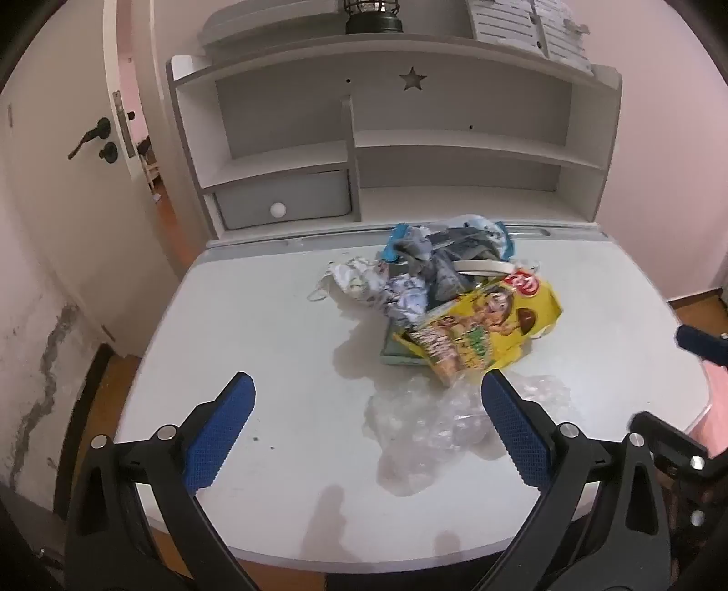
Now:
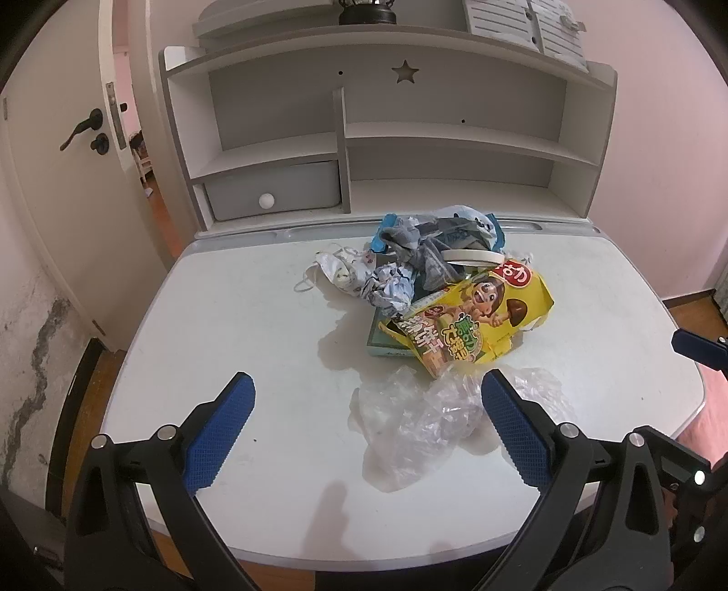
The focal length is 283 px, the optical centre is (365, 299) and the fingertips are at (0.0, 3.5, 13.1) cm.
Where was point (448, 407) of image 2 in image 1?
[460, 414]
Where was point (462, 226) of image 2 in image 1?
[472, 236]
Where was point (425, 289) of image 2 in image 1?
[437, 299]
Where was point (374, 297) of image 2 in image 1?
[389, 308]
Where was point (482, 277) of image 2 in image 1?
[493, 288]
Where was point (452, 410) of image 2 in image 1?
[464, 417]
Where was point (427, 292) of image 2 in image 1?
[438, 302]
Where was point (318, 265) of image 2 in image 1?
[331, 275]
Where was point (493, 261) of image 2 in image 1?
[503, 271]
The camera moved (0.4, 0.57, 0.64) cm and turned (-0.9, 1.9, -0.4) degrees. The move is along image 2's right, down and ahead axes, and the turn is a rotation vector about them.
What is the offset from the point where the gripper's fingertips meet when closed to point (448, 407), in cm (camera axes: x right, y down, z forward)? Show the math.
Same point in image 1: (460, 414)
Lens distortion: too large to triangulate
Depth by eye ≈ 18.3 cm
Right of the camera ≈ 5.9 cm
Down from the camera ≈ 7.6 cm
Offset = (right, down, depth) - fingertips = (5.9, 7.6, 18.3) - (0.0, 3.5, 13.1) = (5.9, 4.1, 5.2) cm
Between the fingers? no
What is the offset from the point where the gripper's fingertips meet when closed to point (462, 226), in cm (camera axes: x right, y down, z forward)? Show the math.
Same point in image 1: (472, 236)
Lens distortion: small
With the camera's turn undone = (472, 236) rotated by (0.9, -1.9, 0.4) degrees = (462, 233)
Disparity in y = 233 - 226 = 7 px, too small to triangulate
Depth by eye ≈ 29.2 cm
Right of the camera ≈ 10.7 cm
Down from the camera ≈ -8.1 cm
Offset = (right, down, depth) - fingertips = (10.7, -8.1, 29.2) - (0.0, 3.5, 13.1) = (10.7, -11.6, 16.1) cm
Between the fingers? no
